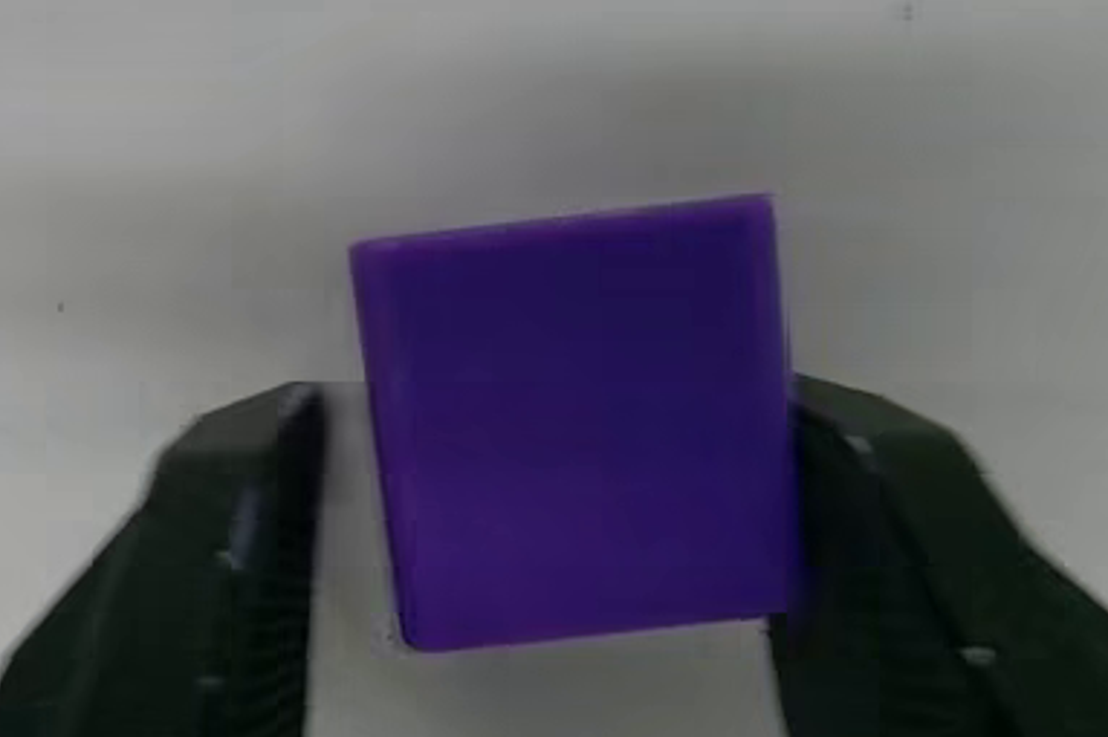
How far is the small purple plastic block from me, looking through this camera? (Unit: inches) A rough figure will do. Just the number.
3

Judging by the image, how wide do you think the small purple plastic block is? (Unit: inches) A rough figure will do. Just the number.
1

